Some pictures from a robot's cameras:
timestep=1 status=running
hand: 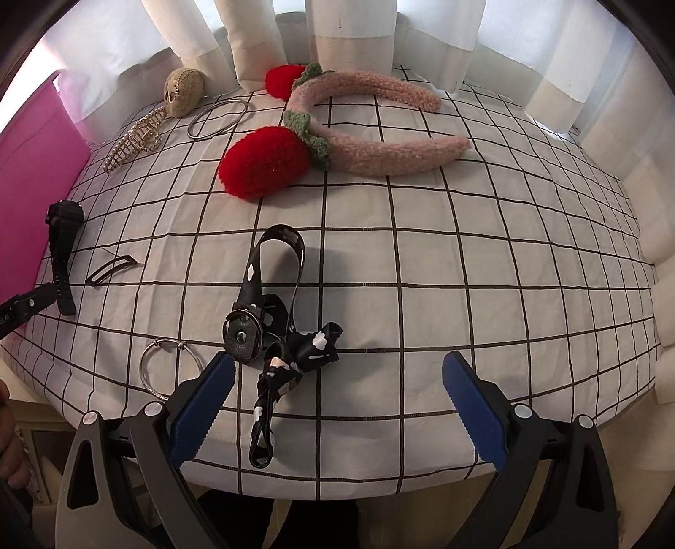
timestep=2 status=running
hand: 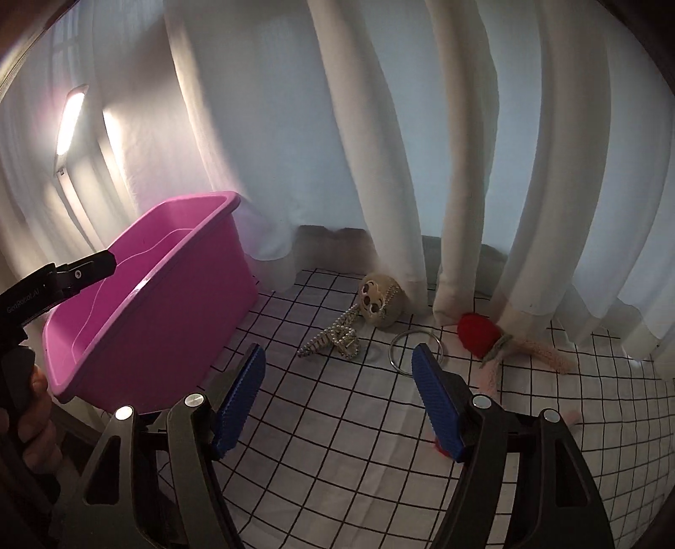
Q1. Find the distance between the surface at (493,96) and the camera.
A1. Roughly 157 mm.

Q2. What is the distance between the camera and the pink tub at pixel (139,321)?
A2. Its depth is about 218 mm.

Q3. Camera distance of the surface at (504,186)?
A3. I'd estimate 262 mm.

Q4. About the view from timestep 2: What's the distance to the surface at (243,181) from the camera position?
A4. Approximately 306 mm.

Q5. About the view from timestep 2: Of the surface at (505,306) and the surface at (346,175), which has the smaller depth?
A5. The surface at (505,306) sits closer.

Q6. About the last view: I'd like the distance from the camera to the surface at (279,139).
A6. 326 mm from the camera.

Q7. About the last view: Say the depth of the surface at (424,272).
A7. I'd say 313 mm.

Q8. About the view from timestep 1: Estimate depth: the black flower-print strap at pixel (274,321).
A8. It's 146 mm away.

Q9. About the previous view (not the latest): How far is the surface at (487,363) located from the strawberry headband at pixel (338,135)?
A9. 182 mm or so.

